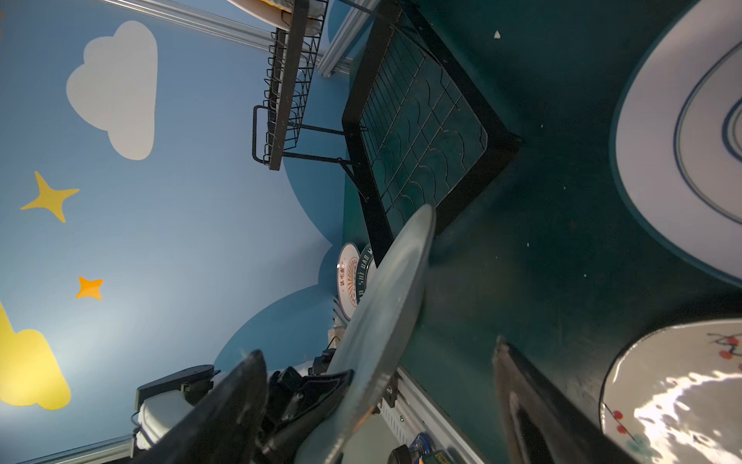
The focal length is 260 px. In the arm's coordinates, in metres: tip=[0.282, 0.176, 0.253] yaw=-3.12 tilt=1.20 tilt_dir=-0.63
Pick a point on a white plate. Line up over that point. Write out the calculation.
White plate: at (678, 121)
Spot straight below the gripper: (655, 298)
Gap right in the picture ≈ 0.029 m
Gap up in the picture ≈ 0.122 m
Picture right, in the arm's axes = (cos(yaw), sin(yaw)) = (cos(-3.12), sin(-3.12)) = (-1.000, -0.022)
Picture up, in the arm's axes = (-sin(yaw), cos(yaw)) = (0.022, -1.000)
Move = gap right * picture right + gap up * picture up = 0.029 * (-1.000, -0.022) + 0.122 * (0.022, -1.000) = (-0.026, -0.123) m
New position = tip + move = (0.282, 0.176) + (-0.026, -0.123) = (0.256, 0.053) m
Length of the move = sqrt((-0.026)^2 + (-0.123)^2) = 0.126 m
Lined up before the move (within 0.02 m)? 0.126 >= 0.02, so no
